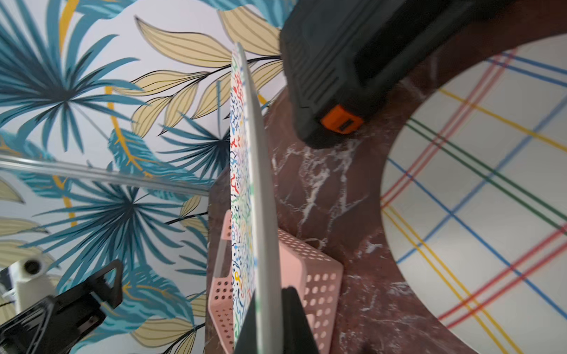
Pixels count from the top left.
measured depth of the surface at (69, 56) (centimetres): 48
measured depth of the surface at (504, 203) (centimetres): 22
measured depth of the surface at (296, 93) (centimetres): 39
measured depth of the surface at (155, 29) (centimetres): 47
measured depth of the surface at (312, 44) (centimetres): 38
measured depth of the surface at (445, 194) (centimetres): 26
